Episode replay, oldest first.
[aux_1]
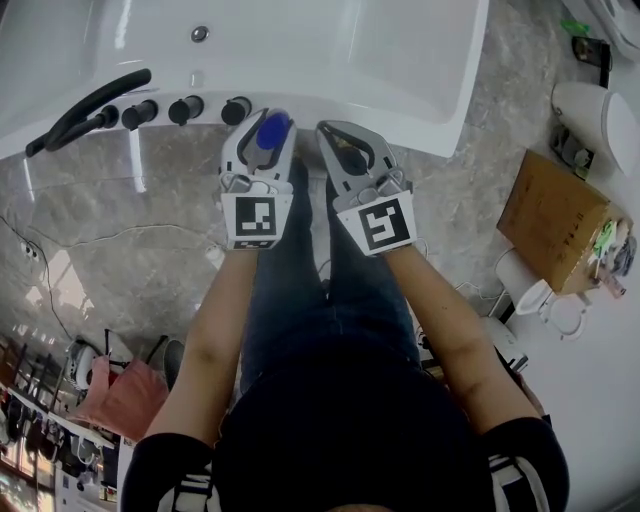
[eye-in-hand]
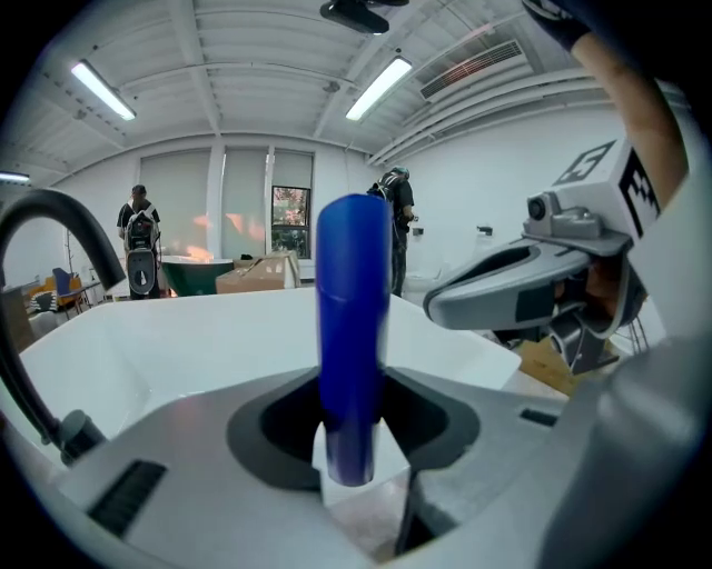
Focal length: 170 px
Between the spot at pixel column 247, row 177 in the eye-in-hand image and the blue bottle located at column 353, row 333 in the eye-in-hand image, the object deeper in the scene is the spot at pixel column 247, row 177 in the eye-in-hand image.
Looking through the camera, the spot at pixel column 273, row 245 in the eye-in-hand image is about 2.93 metres away.
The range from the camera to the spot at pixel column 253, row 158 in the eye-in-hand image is 2.30 metres.
